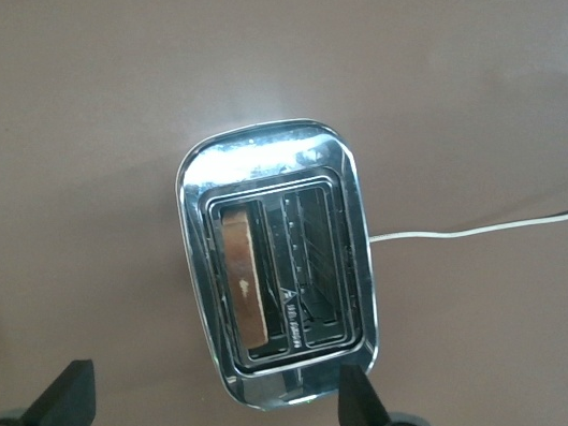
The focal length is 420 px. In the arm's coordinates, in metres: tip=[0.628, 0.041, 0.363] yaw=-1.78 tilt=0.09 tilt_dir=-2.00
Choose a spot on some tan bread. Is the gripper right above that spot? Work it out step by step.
Tan bread: at (239, 256)
Going straight down, the gripper lands at: (214, 263)
Gap right in the image: about 0.019 m
Gap up in the image: about 0.013 m
Image right, in the arm's axes = (cos(yaw), sin(yaw)) = (cos(-1.78), sin(-1.78)) = (-0.208, -0.978)
Image up, in the arm's axes = (-sin(yaw), cos(yaw)) = (0.978, -0.208)
Move = gap right * image right + gap up * image up = 0.019 * (-0.208, -0.978) + 0.013 * (0.978, -0.208) = (0.009, -0.021) m
New position = tip + move = (0.628, 0.041) + (0.009, -0.021) = (0.637, 0.020) m
Distance to move = sqrt(0.009^2 + (-0.021)^2) = 0.023 m
Lined up (within 0.02 m)? 0.023 >= 0.02, so no
